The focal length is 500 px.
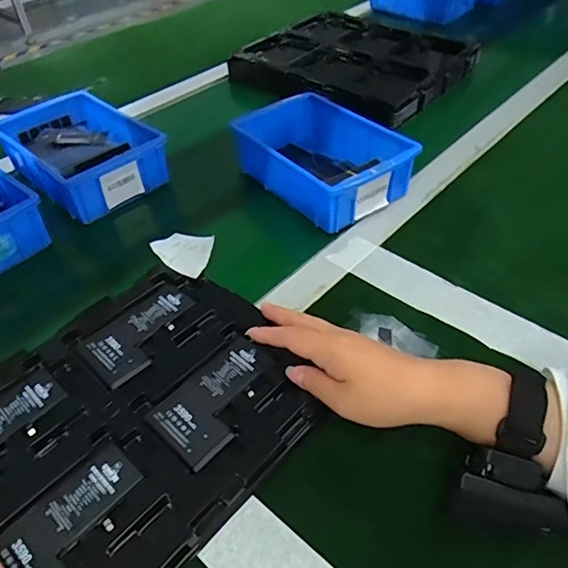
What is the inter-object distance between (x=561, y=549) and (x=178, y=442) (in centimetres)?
25.3

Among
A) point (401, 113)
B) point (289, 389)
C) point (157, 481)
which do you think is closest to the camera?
point (157, 481)

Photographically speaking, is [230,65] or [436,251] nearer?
[436,251]

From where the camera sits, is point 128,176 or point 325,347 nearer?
point 325,347

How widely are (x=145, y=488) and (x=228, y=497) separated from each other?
55mm

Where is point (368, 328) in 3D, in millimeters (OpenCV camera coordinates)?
(75, 40, 442)

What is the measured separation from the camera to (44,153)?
2.019 ft

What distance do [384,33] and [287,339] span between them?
0.775 metres

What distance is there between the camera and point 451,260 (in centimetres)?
52.3

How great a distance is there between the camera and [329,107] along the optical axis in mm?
622

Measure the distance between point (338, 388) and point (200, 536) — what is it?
127 mm

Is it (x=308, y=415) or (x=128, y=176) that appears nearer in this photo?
(x=308, y=415)

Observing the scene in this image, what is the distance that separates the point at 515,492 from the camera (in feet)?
1.001

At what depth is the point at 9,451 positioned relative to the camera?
353mm

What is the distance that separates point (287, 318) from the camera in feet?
1.327

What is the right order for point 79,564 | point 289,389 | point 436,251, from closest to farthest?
point 79,564, point 289,389, point 436,251

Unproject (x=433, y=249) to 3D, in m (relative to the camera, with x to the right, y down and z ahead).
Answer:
(0.160, -0.037, 0.535)

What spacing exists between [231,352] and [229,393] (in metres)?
0.037

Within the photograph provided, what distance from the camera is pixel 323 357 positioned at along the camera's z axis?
1.143 ft

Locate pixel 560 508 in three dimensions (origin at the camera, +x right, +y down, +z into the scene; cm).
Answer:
(17.0, 13.8, 30.7)

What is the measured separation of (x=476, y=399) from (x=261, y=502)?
0.518 feet

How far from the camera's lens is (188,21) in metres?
1.204

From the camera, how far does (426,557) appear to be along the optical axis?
12.18 inches
